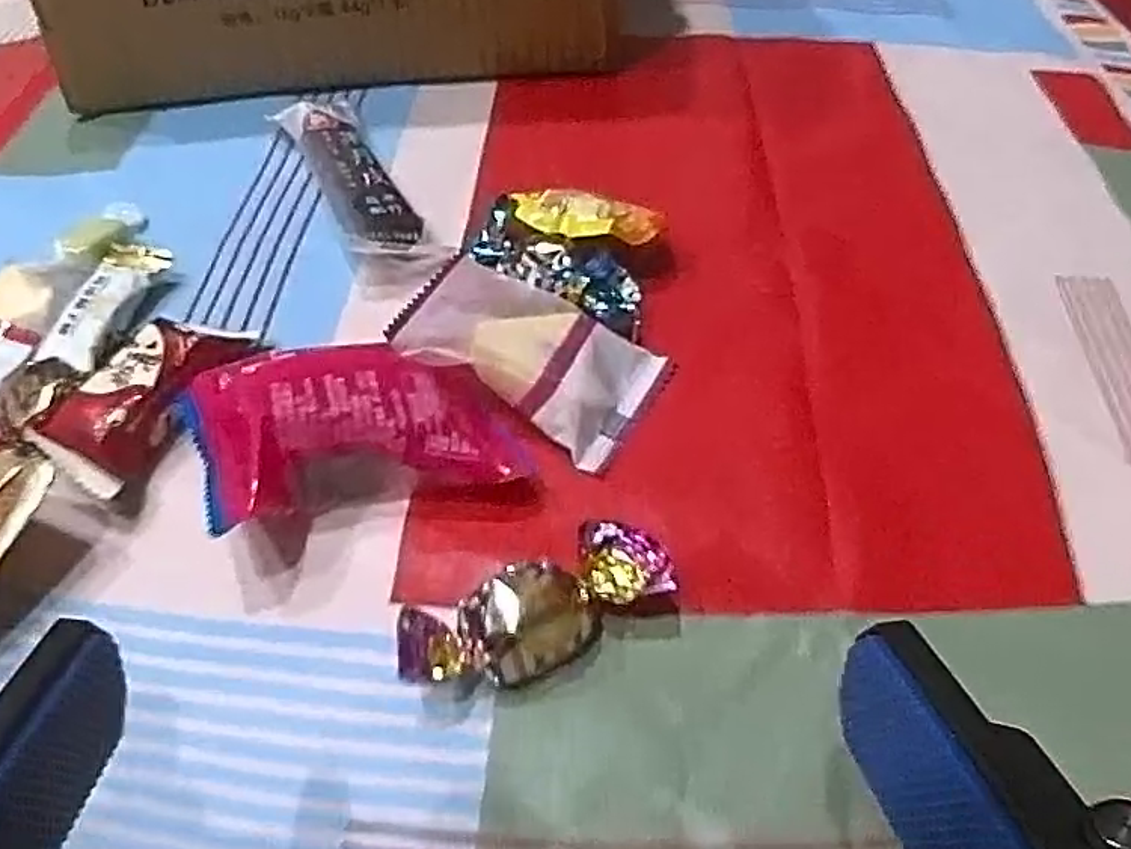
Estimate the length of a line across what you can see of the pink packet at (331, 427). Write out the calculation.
Physical span ~ 6.8 cm
Edges: (201, 452), (490, 398)
Span in the image = sqrt((490 - 201)**2 + (452 - 398)**2) = 294 px
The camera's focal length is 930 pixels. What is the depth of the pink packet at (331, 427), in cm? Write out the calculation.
Distance from the camera = focal length * physical span / span in the image = 930 * 6.8 / 294 = 21.5 cm
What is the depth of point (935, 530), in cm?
19.3
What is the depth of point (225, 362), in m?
0.243
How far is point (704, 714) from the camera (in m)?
0.170
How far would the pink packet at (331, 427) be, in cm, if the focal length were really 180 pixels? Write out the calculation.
Distance from the camera = focal length * physical span / span in the image = 180 * 6.8 / 294 = 4.2 cm
